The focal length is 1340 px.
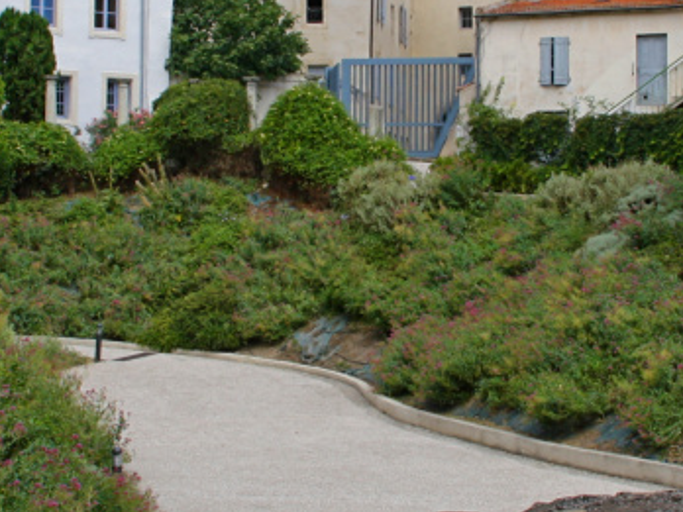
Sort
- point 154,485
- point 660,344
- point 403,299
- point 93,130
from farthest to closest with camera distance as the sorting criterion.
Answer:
point 93,130 → point 403,299 → point 660,344 → point 154,485

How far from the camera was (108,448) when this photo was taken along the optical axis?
10984 millimetres

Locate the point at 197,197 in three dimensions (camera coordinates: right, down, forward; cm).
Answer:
(-330, -138, 3128)

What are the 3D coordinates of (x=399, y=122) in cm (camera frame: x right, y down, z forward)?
(168, -386, 3858)

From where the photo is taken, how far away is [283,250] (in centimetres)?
2696

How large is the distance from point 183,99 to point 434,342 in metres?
17.1

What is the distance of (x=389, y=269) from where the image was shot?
24.4 meters

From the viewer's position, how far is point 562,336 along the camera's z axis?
17.3 m

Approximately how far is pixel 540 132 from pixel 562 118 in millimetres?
643

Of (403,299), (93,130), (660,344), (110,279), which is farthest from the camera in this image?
(93,130)

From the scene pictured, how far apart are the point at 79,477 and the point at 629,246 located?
13.8 m

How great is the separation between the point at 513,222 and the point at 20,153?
14.4 metres

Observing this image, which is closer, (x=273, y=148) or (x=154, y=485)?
(x=154, y=485)

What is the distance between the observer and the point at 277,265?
84.7 ft

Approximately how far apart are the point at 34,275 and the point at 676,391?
1583 centimetres

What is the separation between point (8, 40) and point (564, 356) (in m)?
26.2

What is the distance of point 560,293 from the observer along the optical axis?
62.6ft

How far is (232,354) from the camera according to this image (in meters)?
23.5

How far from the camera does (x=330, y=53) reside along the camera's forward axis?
171 ft

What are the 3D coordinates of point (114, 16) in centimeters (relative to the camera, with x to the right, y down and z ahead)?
(-716, -762, 4288)

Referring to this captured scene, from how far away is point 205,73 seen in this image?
4385 centimetres

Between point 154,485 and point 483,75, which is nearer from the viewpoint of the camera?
point 154,485
